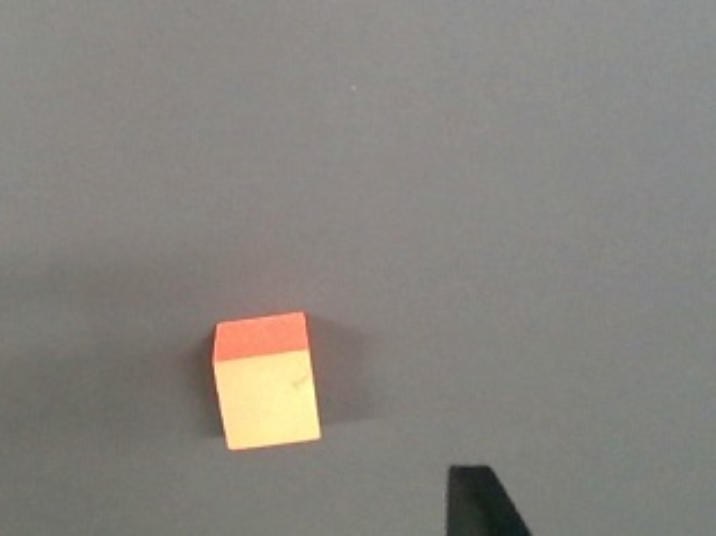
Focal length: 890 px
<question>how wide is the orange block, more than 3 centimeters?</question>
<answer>Yes.</answer>
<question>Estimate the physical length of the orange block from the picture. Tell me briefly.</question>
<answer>Somewhere around 8.2 centimeters.</answer>
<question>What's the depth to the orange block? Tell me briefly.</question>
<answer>About 55.3 centimeters.</answer>
